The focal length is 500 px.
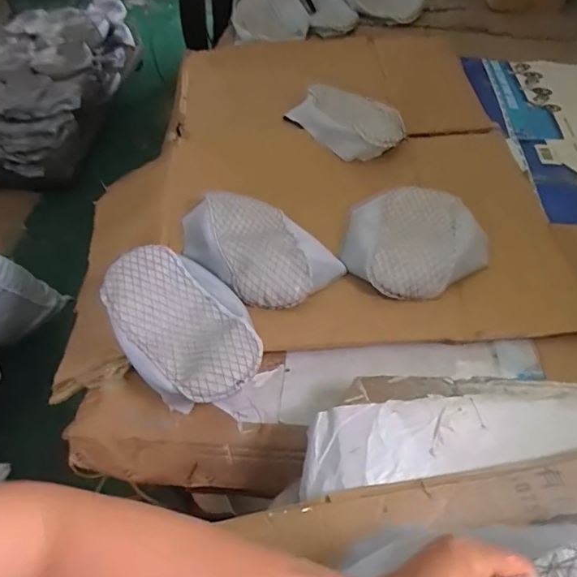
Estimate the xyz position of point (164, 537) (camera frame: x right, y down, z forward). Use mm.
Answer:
(-79, 160, 321)

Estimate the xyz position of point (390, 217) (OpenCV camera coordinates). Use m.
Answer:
(0.198, -0.138, 0.970)

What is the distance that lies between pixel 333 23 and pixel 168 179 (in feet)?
3.339

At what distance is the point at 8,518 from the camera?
29.5 centimetres

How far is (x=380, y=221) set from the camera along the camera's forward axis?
95.7 cm

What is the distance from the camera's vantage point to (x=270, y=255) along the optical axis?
0.911m

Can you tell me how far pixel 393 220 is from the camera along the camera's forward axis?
3.148ft

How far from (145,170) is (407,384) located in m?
0.842

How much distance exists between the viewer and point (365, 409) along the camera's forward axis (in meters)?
0.696

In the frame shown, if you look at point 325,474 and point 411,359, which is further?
point 411,359

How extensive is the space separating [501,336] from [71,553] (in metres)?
0.745

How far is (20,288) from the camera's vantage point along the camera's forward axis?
1583mm

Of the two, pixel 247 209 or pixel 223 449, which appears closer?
pixel 223 449

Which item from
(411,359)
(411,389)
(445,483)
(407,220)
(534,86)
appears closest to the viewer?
(445,483)

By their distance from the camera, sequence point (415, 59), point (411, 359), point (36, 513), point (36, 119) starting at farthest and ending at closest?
point (36, 119), point (415, 59), point (411, 359), point (36, 513)

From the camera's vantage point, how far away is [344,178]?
1486 mm

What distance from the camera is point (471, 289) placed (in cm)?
90.4

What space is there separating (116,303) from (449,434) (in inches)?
21.75

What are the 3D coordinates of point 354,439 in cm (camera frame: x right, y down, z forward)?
(8.8, 20.1, 66.4)

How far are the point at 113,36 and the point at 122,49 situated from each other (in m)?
0.071

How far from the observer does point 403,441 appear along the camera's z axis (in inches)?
26.03

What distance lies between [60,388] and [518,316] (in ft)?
2.685

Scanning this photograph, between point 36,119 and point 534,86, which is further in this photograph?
point 36,119
